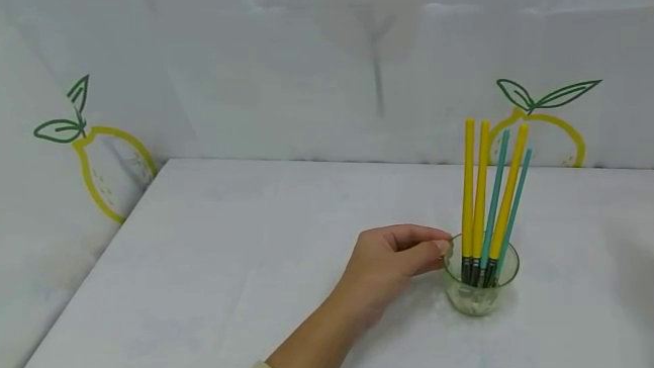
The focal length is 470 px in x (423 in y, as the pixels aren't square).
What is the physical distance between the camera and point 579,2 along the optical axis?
0.408 m

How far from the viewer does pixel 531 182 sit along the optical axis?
59.1 centimetres

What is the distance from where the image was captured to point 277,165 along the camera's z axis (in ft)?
2.273

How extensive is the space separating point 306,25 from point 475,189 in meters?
0.263

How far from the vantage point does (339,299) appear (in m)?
0.434

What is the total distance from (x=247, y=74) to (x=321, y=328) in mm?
341

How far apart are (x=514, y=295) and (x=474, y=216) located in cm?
11.6

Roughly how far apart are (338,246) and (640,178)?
40.1cm

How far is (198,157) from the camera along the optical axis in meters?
0.725

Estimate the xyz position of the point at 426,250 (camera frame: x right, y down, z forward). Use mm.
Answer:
(96, 71, 447)

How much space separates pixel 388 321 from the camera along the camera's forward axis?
0.496 meters

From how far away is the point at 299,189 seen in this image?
2.074 feet

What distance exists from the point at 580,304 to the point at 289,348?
0.298m

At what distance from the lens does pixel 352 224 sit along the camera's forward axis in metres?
0.568

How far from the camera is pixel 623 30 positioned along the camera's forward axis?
0.424 metres

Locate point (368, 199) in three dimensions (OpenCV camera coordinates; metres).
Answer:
(0.054, 0.022, 0.604)

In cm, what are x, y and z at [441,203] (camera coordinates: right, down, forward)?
(14.5, 2.8, 58.3)
